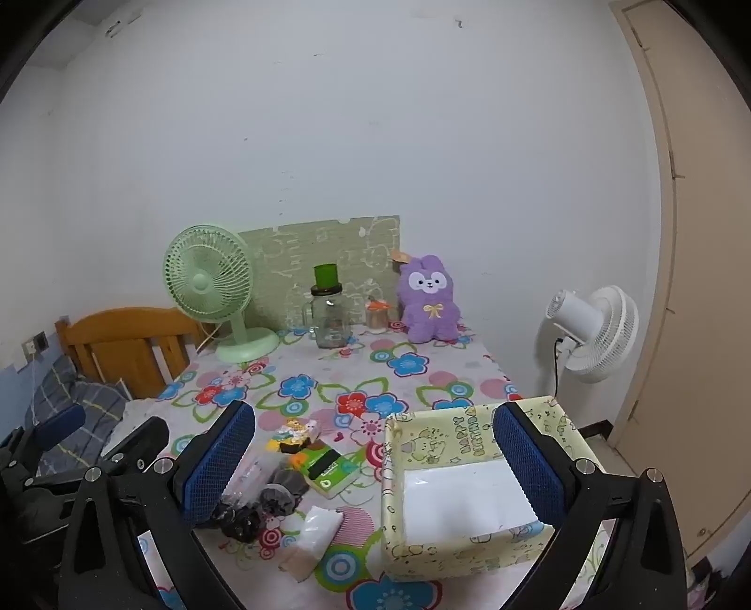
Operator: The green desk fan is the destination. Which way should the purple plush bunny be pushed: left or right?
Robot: left
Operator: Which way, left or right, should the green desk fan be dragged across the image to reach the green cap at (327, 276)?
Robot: right
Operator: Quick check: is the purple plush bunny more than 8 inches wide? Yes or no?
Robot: no
